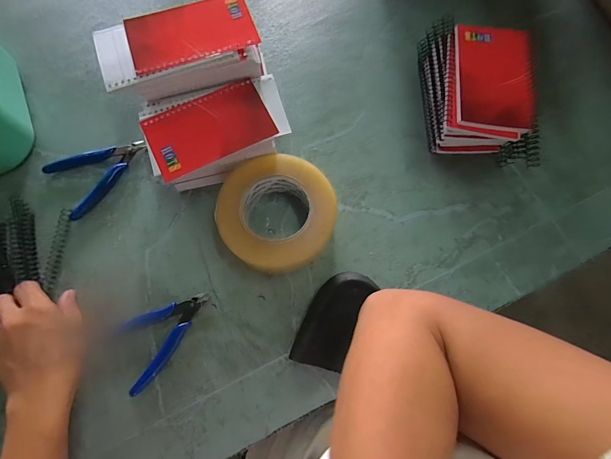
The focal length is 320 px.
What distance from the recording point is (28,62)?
46.2 cm

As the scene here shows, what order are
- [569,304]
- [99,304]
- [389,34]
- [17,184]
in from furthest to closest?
[569,304] → [389,34] → [17,184] → [99,304]

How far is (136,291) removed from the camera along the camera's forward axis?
0.377m

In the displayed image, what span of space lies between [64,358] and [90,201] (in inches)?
7.72

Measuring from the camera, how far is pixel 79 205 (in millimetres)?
404

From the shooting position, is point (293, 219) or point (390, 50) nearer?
point (293, 219)

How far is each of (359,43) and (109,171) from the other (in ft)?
1.301

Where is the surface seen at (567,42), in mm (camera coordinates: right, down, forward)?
(368, -262, 442)

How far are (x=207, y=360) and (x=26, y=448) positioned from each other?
154 mm

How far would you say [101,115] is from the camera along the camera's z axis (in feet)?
1.453

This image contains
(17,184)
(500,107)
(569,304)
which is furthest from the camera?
(569,304)

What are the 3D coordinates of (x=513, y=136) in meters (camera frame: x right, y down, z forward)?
(0.221, -0.098, 0.336)

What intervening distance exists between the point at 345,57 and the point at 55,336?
487 millimetres

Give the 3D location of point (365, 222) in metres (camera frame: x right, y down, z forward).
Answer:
(0.075, -0.009, 0.398)

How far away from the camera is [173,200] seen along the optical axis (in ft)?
1.344

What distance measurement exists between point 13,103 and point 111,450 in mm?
435

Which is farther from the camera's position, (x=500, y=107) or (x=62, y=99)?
(x=62, y=99)

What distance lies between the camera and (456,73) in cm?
35.0

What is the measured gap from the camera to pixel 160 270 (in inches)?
15.20

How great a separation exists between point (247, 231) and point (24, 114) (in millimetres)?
354

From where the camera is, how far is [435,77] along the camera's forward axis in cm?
39.1

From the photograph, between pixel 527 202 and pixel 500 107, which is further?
pixel 527 202

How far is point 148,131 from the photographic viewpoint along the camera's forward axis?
1.126ft
